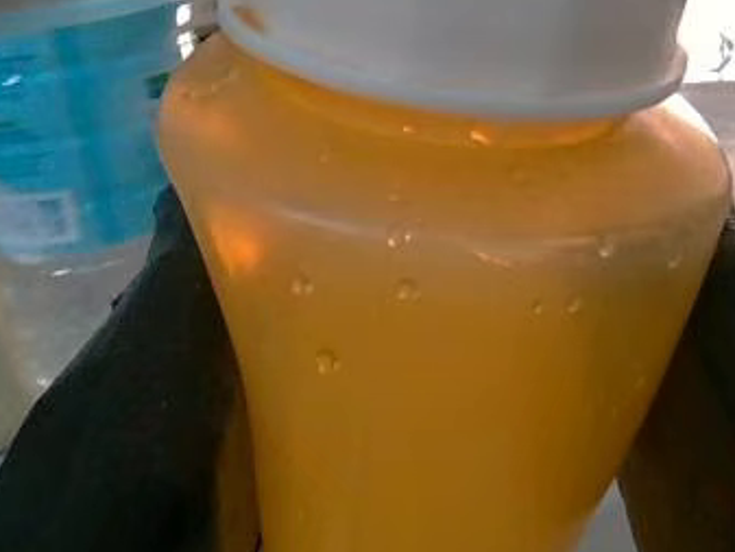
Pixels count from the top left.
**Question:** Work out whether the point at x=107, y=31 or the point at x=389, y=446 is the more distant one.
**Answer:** the point at x=107, y=31

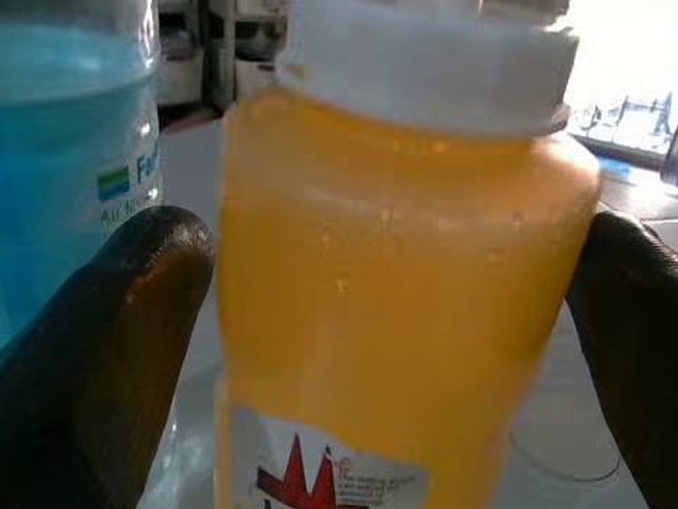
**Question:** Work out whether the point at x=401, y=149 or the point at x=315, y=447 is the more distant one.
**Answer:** the point at x=315, y=447

